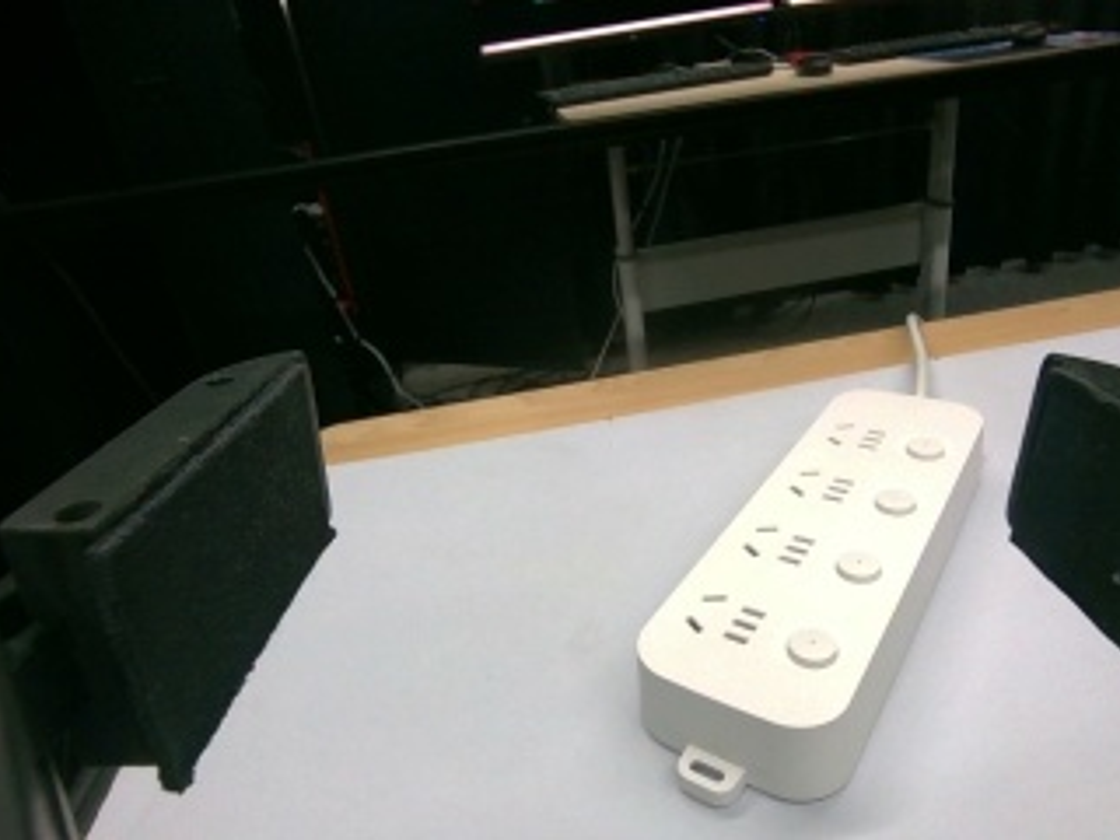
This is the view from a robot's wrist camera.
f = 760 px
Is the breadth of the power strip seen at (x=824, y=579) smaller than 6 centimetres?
no

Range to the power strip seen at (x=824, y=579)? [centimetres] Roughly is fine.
26 centimetres or so.

